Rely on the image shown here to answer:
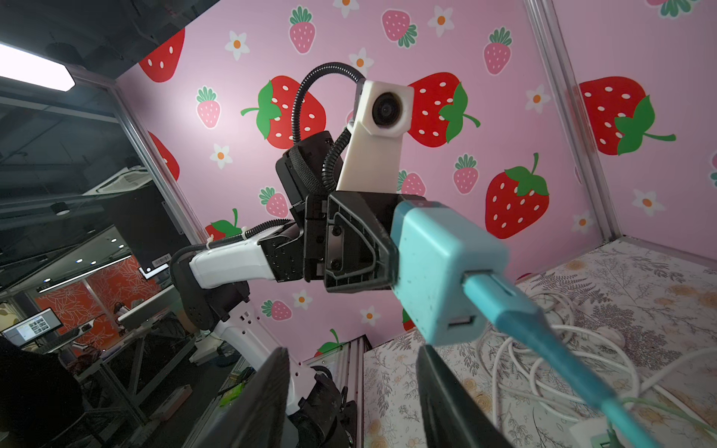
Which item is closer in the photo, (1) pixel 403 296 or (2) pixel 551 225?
(1) pixel 403 296

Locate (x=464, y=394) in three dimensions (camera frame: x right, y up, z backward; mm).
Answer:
(31, -46, -71)

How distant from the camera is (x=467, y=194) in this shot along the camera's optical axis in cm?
68.2

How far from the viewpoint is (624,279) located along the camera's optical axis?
517mm

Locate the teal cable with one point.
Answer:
(543,334)

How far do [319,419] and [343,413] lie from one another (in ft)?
0.61

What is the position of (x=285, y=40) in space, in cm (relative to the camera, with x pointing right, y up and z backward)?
(-17.4, 42.3, -63.4)

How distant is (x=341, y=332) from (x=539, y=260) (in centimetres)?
61.2

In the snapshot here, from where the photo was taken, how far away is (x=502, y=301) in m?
0.07

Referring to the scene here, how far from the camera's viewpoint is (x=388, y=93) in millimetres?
161

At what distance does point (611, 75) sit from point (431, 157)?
1.241 feet

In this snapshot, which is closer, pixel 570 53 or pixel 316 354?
pixel 570 53

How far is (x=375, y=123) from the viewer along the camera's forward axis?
166mm

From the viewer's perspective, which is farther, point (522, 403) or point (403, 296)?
point (522, 403)

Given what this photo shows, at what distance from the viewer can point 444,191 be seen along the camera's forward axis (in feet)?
2.24

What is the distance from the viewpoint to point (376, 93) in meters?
0.16

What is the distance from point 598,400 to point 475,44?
75.1cm

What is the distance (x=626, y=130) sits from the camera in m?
0.54
